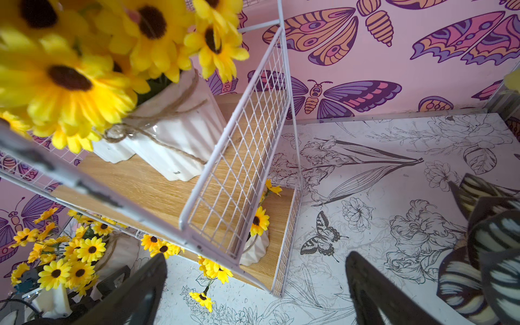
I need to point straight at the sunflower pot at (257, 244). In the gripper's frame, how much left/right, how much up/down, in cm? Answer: Aligning the claw with the sunflower pot at (257, 244) in the gripper's own frame takes 0.1 centimetres right and 17.3 centimetres down.
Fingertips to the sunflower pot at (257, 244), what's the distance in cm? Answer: The distance from the fingertips to the sunflower pot at (257, 244) is 23.4 centimetres.
